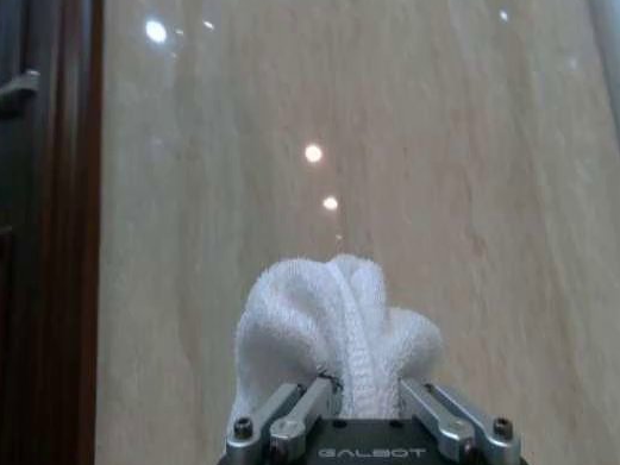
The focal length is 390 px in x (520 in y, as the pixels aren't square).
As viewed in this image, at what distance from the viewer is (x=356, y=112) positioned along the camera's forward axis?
1.309 feet

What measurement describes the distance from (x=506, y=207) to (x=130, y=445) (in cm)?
39.5

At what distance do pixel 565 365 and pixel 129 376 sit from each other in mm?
407

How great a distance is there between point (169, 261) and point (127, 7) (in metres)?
0.233

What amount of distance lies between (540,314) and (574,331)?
0.031m

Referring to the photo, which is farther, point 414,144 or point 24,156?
point 24,156

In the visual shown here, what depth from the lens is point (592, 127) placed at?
0.361 metres

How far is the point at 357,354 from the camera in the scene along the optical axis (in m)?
0.194

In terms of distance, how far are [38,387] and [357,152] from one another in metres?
0.342

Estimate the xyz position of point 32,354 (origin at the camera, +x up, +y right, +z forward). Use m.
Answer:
(-0.086, -0.259, 0.376)

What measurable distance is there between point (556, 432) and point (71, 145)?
506 millimetres

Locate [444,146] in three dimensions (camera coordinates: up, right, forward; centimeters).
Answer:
(6.4, 13.5, 38.0)

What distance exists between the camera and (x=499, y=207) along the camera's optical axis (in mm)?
361

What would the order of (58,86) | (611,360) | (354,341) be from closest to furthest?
(354,341)
(611,360)
(58,86)

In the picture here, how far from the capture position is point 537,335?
33.4 cm

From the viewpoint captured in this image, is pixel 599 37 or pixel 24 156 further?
pixel 24 156

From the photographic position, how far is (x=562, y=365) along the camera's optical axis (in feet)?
1.067

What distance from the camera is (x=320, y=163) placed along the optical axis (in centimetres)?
39.4

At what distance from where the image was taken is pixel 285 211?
38.9 cm

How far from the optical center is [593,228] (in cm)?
34.3

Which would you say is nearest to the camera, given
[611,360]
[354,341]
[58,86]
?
[354,341]

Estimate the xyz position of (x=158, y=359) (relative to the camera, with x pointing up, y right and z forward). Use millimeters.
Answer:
(-92, -145, 379)

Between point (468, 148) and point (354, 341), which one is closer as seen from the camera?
point (354, 341)
